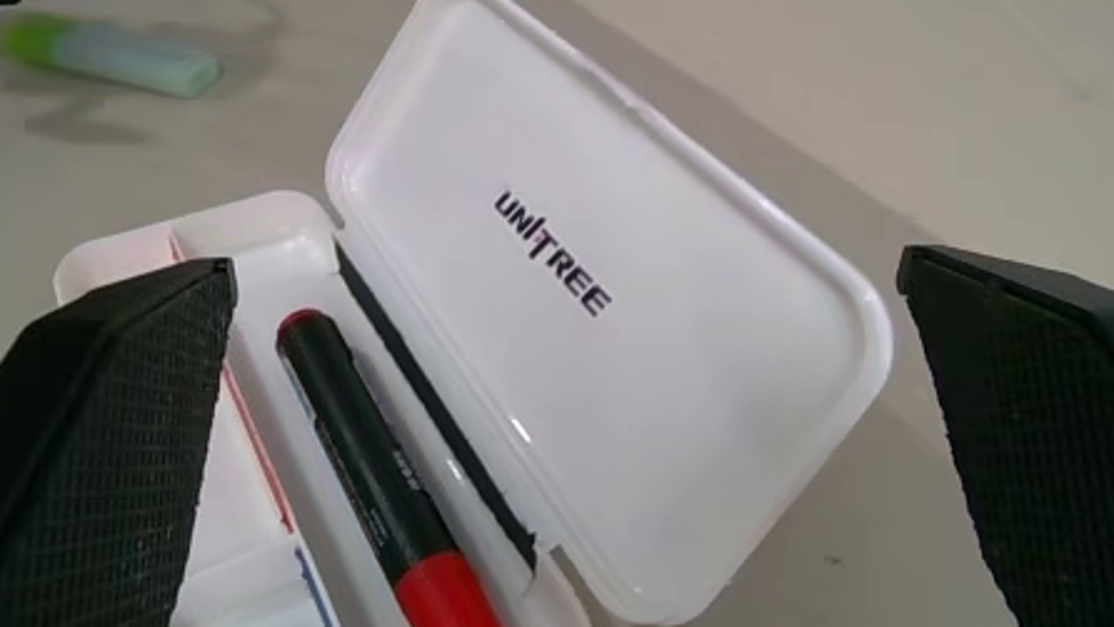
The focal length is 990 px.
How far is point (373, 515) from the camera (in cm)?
23.7
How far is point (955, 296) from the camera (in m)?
0.092
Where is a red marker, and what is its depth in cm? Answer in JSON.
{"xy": [440, 595], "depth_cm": 21.6}
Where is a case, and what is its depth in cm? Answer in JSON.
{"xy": [640, 343], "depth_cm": 23.8}
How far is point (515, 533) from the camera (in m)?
0.243
